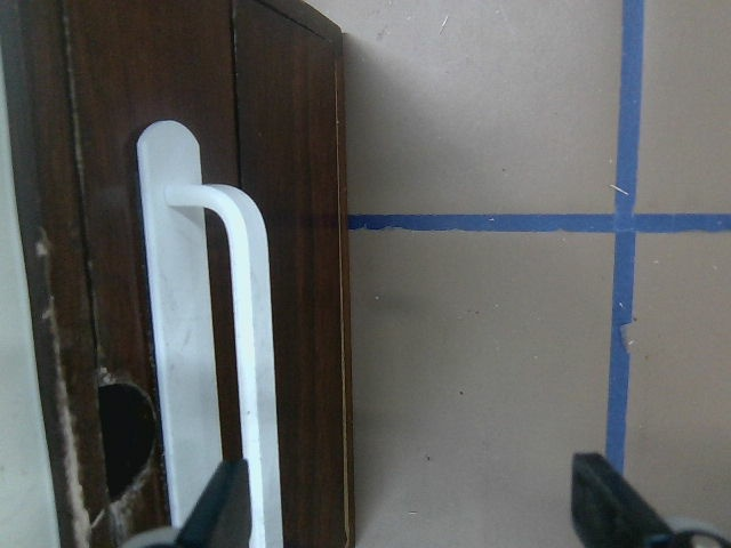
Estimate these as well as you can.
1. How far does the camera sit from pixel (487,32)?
28.7cm
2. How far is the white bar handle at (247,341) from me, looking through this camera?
17.7cm
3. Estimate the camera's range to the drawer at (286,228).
26.1cm
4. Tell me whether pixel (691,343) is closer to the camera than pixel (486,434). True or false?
true
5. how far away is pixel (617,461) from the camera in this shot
29.6cm
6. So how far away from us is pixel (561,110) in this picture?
28.0cm
